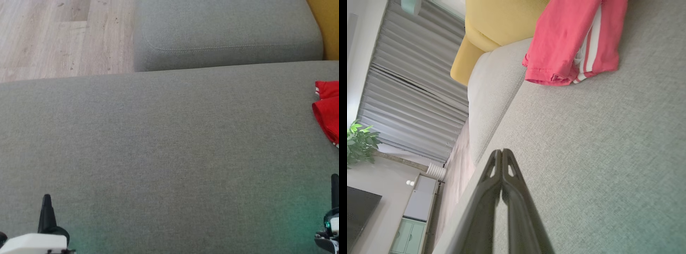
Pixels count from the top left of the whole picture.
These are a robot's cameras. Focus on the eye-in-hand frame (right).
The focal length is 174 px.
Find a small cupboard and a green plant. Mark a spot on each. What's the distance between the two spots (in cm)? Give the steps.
Small cupboard: pixel (417, 203), depth ~ 251.1 cm
Green plant: pixel (356, 144), depth ~ 284.5 cm
Offset across the image ~ 147.2 cm
Depth offset = 284.5 - 251.1 = 33.4 cm
Straight-line distance = sqrt(offset across the image**2 + depth offset**2) = sqrt(147.2**2 + 33.4**2) = 150.9 cm
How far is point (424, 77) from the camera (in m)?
3.371
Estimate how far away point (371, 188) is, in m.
2.702
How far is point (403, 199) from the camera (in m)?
2.805
